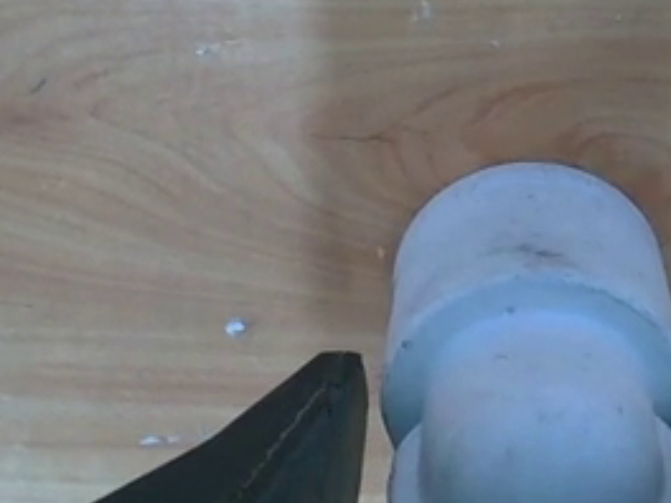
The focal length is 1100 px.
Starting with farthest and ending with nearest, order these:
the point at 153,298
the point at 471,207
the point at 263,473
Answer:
the point at 153,298 > the point at 471,207 > the point at 263,473

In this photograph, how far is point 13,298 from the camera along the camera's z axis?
0.164m

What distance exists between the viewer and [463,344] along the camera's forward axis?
121mm

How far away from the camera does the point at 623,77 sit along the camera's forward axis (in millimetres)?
135

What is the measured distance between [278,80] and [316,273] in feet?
0.093

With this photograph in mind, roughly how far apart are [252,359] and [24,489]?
46mm

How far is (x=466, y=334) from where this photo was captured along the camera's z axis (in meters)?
0.122

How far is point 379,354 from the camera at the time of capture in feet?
0.529

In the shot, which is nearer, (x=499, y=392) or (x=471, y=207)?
(x=499, y=392)

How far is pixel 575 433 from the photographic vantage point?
0.355ft

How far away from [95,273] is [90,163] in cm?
1.7

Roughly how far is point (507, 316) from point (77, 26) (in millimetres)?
65

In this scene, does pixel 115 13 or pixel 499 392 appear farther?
pixel 115 13

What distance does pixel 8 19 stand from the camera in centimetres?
14.3

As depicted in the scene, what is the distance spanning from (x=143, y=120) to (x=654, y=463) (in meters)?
0.078

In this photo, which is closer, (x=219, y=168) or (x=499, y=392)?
(x=499, y=392)

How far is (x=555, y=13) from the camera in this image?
0.133 m

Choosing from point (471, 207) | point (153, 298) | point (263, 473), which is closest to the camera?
point (263, 473)

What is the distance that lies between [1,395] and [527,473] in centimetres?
9.4

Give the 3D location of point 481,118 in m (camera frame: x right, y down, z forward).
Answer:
(0.019, -0.017, 0.141)

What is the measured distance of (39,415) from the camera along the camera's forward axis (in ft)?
0.571

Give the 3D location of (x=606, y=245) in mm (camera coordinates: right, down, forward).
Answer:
(33, -1, 131)

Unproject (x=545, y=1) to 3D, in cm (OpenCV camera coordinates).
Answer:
(2.6, -3.1, 13.2)
